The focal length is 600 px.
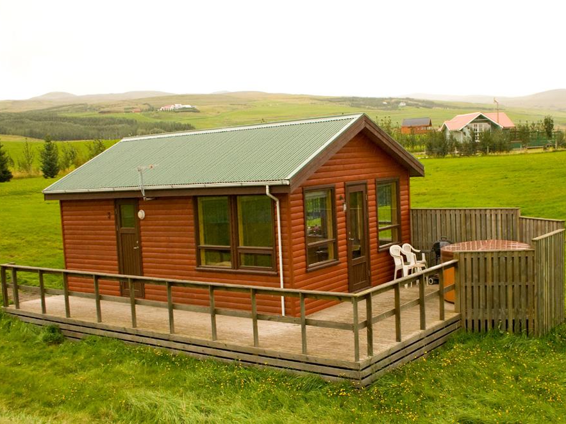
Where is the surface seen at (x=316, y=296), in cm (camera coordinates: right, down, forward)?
(50, 124, 873)

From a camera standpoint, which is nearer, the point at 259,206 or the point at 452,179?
the point at 259,206

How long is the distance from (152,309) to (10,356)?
9.33 feet

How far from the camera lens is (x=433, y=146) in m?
45.5

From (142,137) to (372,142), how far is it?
6.92 m

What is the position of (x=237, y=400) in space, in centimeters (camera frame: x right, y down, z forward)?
(-62, 259, 817)

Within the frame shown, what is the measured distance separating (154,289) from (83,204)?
9.24ft

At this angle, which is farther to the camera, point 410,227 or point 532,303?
point 410,227

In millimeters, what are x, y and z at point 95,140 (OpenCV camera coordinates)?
(-15999, -6109, 50955)

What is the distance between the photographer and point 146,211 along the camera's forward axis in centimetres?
1283

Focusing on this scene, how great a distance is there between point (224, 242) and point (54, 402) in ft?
13.8

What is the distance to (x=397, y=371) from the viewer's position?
8725 millimetres

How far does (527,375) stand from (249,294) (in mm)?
5170

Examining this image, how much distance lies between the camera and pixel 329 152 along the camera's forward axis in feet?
36.6

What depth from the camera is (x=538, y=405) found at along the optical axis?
777cm

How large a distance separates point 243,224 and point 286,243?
107 centimetres

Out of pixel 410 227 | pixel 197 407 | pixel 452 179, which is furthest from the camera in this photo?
pixel 452 179

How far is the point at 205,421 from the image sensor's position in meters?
7.57

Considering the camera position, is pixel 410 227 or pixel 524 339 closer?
pixel 524 339

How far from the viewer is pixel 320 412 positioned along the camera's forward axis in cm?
768

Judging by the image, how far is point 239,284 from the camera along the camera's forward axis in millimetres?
11446

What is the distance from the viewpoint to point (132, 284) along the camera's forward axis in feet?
36.2

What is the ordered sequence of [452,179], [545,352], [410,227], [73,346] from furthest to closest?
[452,179] → [410,227] → [73,346] → [545,352]
